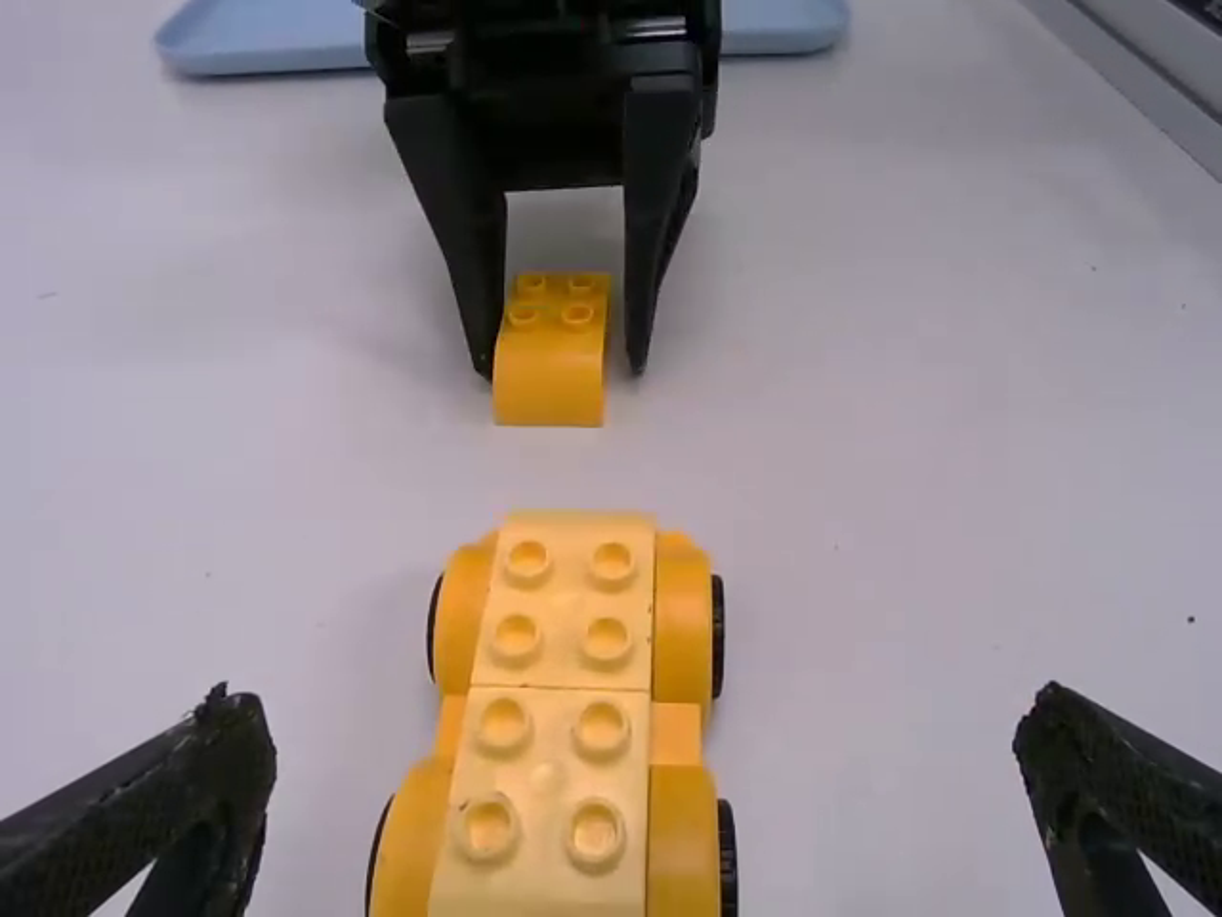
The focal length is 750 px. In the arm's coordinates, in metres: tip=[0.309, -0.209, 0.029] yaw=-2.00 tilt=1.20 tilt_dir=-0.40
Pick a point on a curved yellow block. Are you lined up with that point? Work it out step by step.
Curved yellow block: pixel (413, 826)
Where the gripper would land, going straight down: (646, 811)
Error right in the picture ≈ -0.038 m
Error up in the picture ≈ 0.000 m
Picture right, in the arm's axes = (cos(yaw), sin(yaw)) = (cos(-2.00), sin(-2.00)) = (-0.416, -0.909)
Picture up, in the arm's axes = (-sin(yaw), cos(yaw)) = (0.909, -0.416)
Move = error right · picture right + error up · picture up = -0.038 · (-0.416, -0.909) + 0.000 · (0.909, -0.416) = (0.016, 0.035) m
Target = tip + move = (0.309, -0.209) + (0.016, 0.035) = (0.325, -0.174) m
Length of the move = √(0.016² + 0.035²) = 0.038 m
Lined up (within 0.02 m)? 0.038 ≥ 0.02, so no
